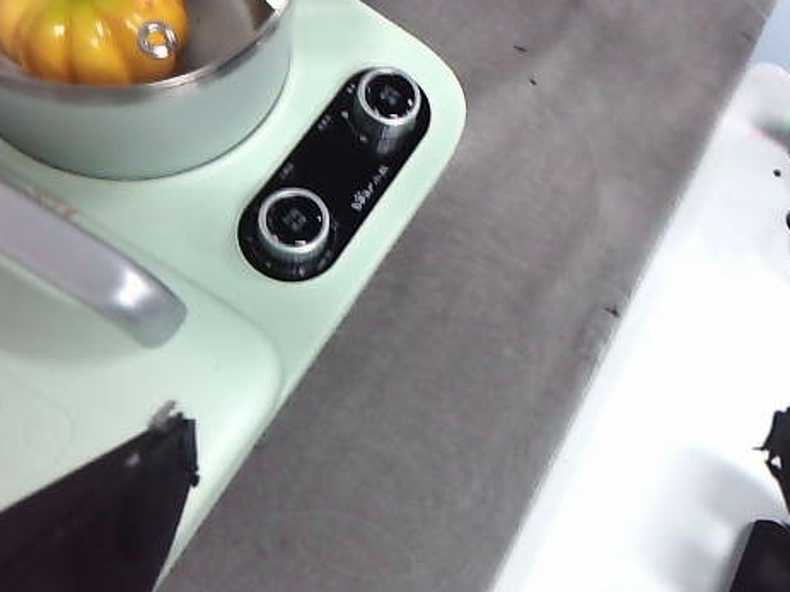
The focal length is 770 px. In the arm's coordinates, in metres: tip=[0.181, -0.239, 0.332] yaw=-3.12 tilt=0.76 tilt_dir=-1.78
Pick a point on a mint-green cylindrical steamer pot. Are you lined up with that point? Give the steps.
Mint-green cylindrical steamer pot: at (115, 94)
Spot straight below the gripper: (363, 520)
Offset right in the image ≈ -0.110 m
Offset up in the image ≈ 0.144 m
Image right, in the arm's axes = (cos(yaw), sin(yaw)) = (cos(-3.12), sin(-3.12)) = (-1.000, -0.022)
Image up, in the arm's axes = (-sin(yaw), cos(yaw)) = (0.022, -1.000)
Move = offset right × image right + offset up × image up = -0.110 × (-1.000, -0.022) + 0.144 × (0.022, -1.000) = (0.113, -0.142) m
Target = tip + move = (0.181, -0.239) + (0.113, -0.142) = (0.294, -0.381) m
Distance to move = √(0.113² + (-0.142)²) = 0.181 m
Lined up (within 0.02 m)? 0.181 ≥ 0.02, so no
